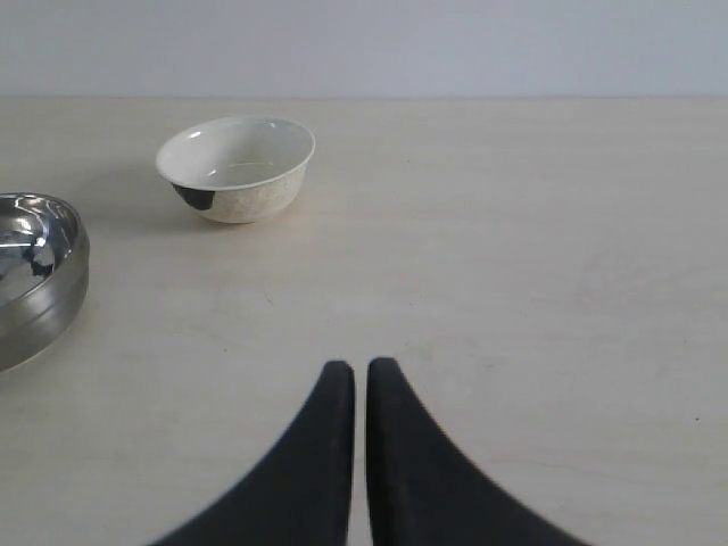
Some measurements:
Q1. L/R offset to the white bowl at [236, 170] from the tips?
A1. It comes to 10.8 centimeters left.

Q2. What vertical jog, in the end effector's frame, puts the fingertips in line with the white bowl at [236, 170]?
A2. Move the gripper 3.6 centimeters down.

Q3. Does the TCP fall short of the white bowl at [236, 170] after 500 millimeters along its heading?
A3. no

